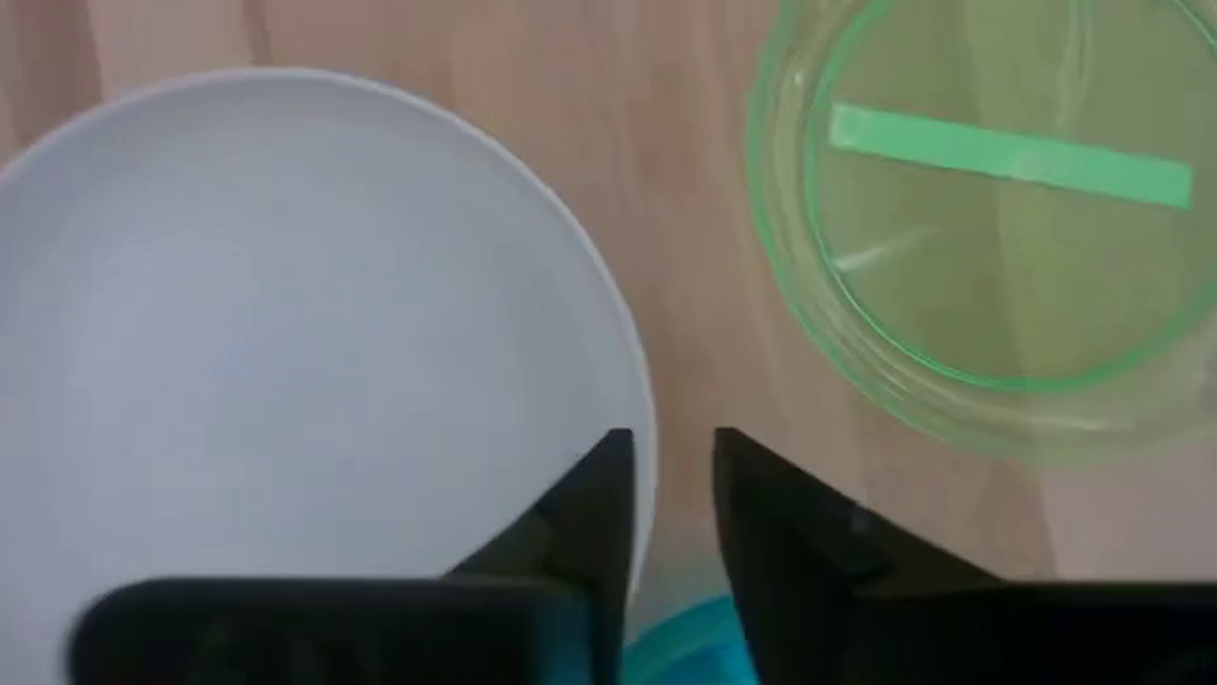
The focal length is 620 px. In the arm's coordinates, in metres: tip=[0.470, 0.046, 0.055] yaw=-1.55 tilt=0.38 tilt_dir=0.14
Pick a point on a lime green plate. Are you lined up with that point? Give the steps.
Lime green plate: pixel (989, 227)
Spot straight below the gripper: (661, 419)
Error right in the image ~ 0.087 m
Error up in the image ~ 0.052 m
Image right, in the arm's axes = (cos(yaw), sin(yaw)) = (cos(-1.55), sin(-1.55)) = (0.021, -1.000)
Image up, in the arm's axes = (-sin(yaw), cos(yaw)) = (1.000, 0.021)
Move = error right * image right + error up * image up = 0.087 * (0.021, -1.000) + 0.052 * (1.000, 0.021) = (0.054, -0.086) m
New position = tip + move = (0.470, 0.046) + (0.054, -0.086) = (0.524, -0.040) m
Length of the move = sqrt(0.054**2 + (-0.086)**2) = 0.102 m
Lined up (within 0.02 m)? 0.102 >= 0.02, so no
